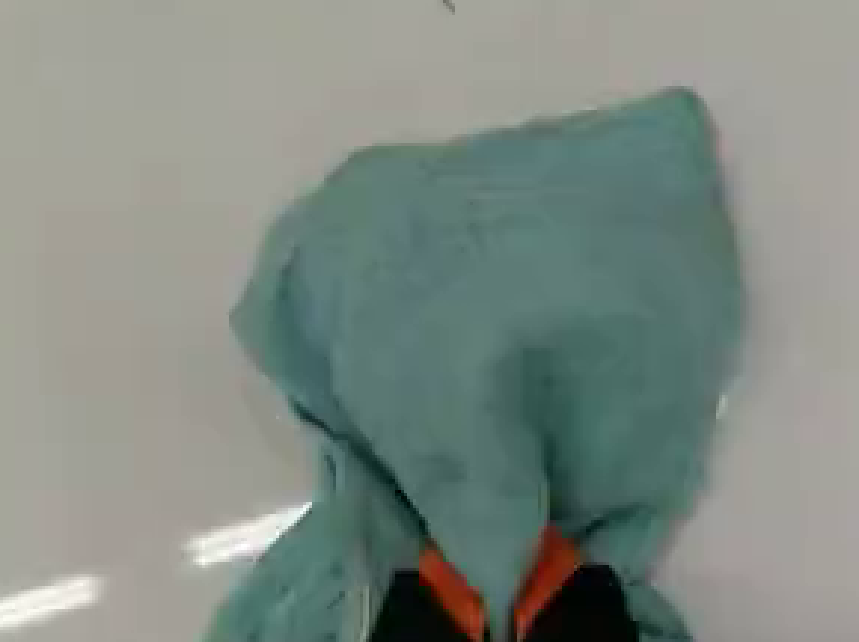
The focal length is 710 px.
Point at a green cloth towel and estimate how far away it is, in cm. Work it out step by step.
Location: (497, 319)
Opposite edges: (283, 390), (710, 425)
Apparent size = √((710 - 283)² + (425 - 390)²) = 428 px
Actual size ≈ 12.7 cm
Distance from the camera = focal length · actual size / apparent size = 710 · 12.7 / 428 = 21.1 cm
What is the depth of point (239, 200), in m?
0.27
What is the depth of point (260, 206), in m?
0.26
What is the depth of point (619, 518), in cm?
20.2
